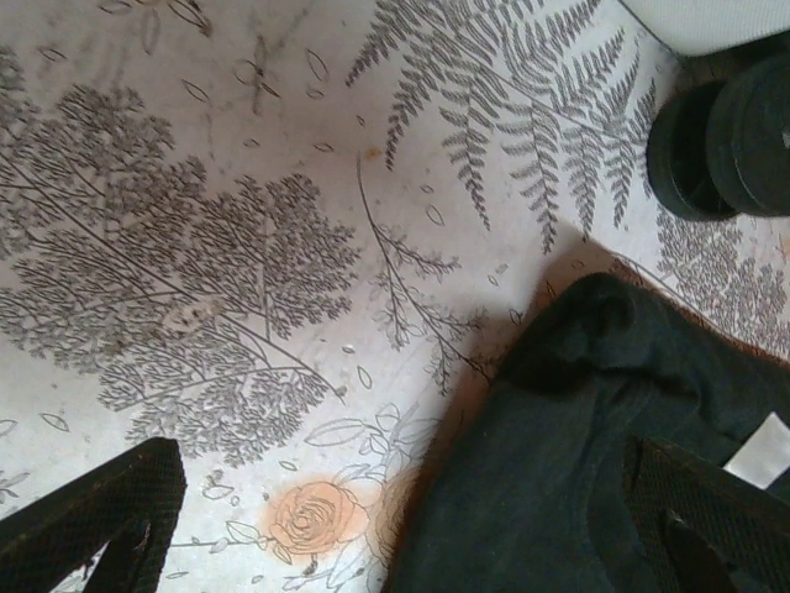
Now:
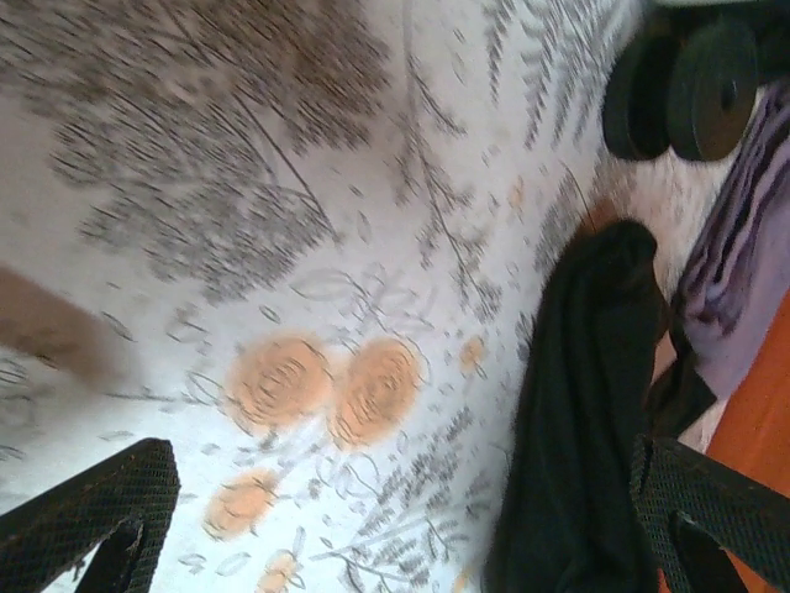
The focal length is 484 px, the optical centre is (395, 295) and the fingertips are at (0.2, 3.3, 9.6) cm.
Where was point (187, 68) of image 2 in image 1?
[179, 309]
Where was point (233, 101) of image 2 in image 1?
[220, 318]
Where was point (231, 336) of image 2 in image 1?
[256, 488]
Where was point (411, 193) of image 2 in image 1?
[410, 335]
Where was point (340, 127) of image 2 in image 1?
[318, 306]
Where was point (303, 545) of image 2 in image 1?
out of view
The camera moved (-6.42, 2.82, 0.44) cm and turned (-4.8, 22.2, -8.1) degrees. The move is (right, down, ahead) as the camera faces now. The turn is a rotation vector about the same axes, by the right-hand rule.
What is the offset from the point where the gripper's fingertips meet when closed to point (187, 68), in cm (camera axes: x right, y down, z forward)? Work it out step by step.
Match in image 1: (179, 309)
Lens distortion: small
Without the rotation = (179, 309) rotated by (4.8, -22.2, 8.1) degrees = (-108, 209)
Disparity in x = -108 - 187 = -295 px
Pixels from centre = -108 - 395 = -503 px
Depth = (focal length · move right - pixels from centre · move ahead) / disparity = (484 · (-6.42) - (-503) · 0.44) / (-295) = (-3107.28 - (-221.32)) / (-295) = -2885.96 / (-295) = 9.8 cm
Right of the camera = (x - centre x) · depth / focal length = (187 - 395) · 9.8 / 484 = -4.2 cm
Down from the camera = (y - centre y) · depth / focal length = (68 - 295) · 9.8 / 484 = -4.6 cm
From the fingertips = (right, down, depth) - fingertips = (-4.2, -4.6, 9.8) - (0.2, 3.3, 9.6) = (-4.4, -7.9, 0.2) cm
Would closing now pinch that exact spot? no
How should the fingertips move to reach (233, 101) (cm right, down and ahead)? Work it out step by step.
Match in image 1: (220, 318)
Lens distortion: small
Without the rotation = (220, 318) rotated by (4.8, -22.2, 8.1) degrees = (-41, 230)
Disparity in x = -41 - 233 = -274 px
Pixels from centre = -41 - 395 = -436 px
Depth = (focal length · move right - pixels from centre · move ahead) / disparity = (484 · (-6.42) - (-436) · 0.44) / (-274) = (-3107.28 - (-191.84)) / (-274) = -2915.44 / (-274) = 10.6 cm
Right of the camera = (x - centre x) · depth / focal length = (233 - 395) · 10.6 / 484 = -3.5 cm
Down from the camera = (y - centre y) · depth / focal length = (101 - 295) · 10.6 / 484 = -4.2 cm
From the fingertips = (right, down, depth) - fingertips = (-3.5, -4.2, 10.6) - (0.2, 3.3, 9.6) = (-3.7, -7.5, 1.0) cm
Would closing now pinch that exact spot? no
